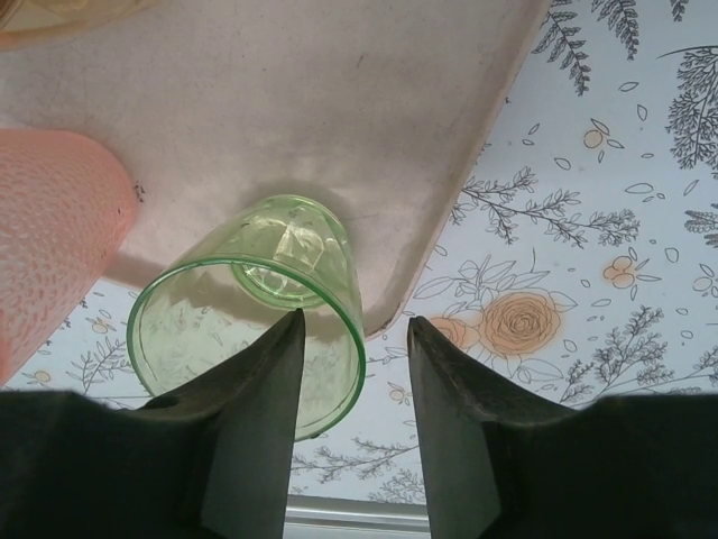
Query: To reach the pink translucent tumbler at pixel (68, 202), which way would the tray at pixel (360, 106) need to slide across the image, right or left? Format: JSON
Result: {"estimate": "left"}
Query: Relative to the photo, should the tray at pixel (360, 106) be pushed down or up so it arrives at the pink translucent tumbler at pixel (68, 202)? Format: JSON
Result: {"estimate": "down"}
